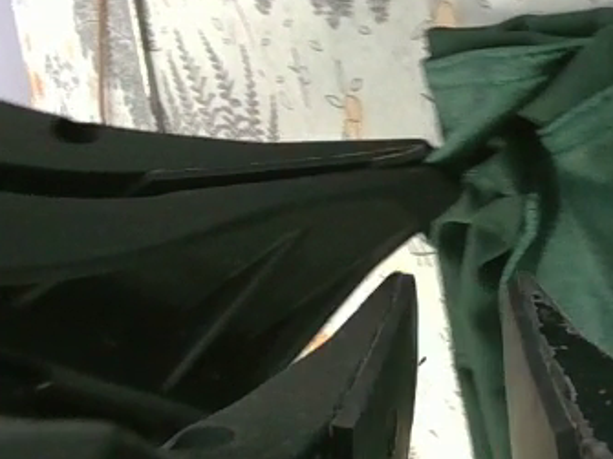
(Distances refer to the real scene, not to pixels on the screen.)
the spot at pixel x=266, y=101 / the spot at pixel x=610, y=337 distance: 18.8 cm
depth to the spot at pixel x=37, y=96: 71.4 cm
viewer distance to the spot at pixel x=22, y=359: 16.1 cm
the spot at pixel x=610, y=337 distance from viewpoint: 16.2 cm
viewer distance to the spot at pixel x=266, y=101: 31.6 cm
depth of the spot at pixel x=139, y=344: 18.3 cm
